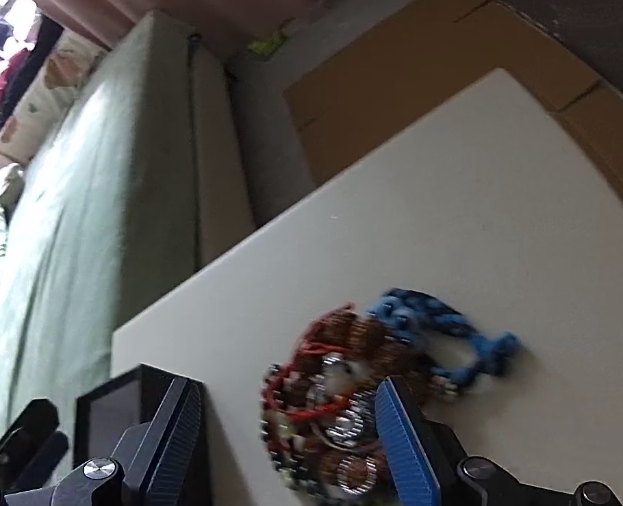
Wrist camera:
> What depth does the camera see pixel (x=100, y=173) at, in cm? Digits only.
71
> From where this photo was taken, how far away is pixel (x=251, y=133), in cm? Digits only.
129
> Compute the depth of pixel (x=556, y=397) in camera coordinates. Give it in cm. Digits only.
16
